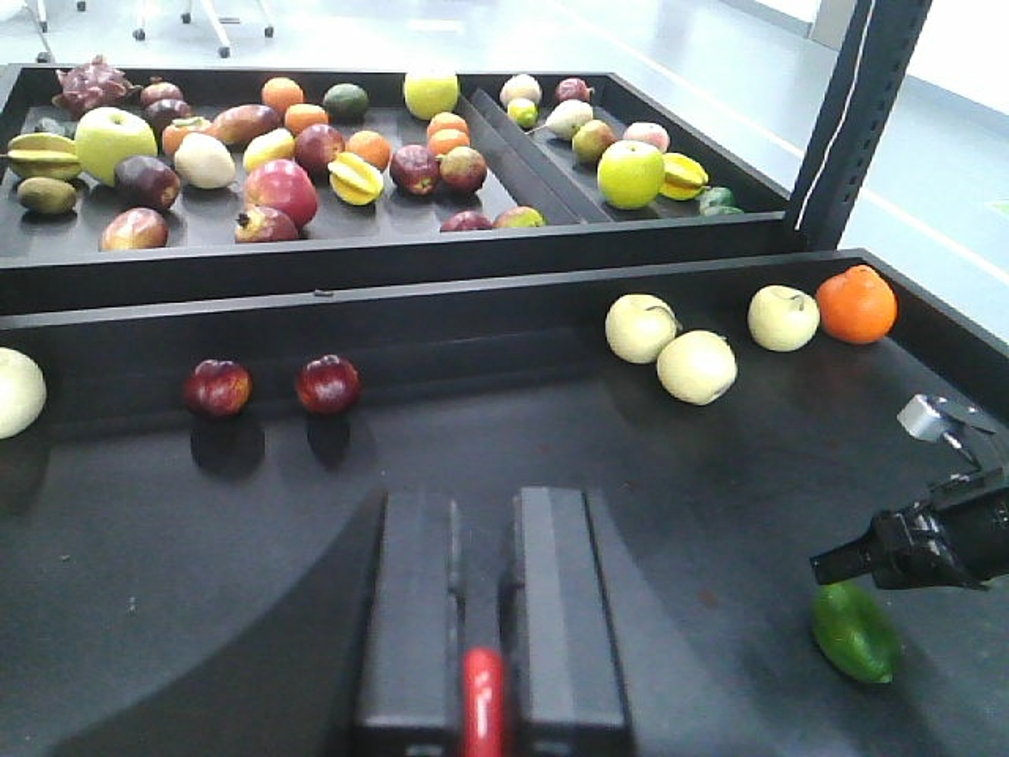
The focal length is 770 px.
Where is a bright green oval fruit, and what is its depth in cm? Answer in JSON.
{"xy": [853, 631], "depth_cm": 58.8}
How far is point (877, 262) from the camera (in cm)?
104.8
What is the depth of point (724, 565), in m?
0.68
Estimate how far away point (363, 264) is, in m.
0.95
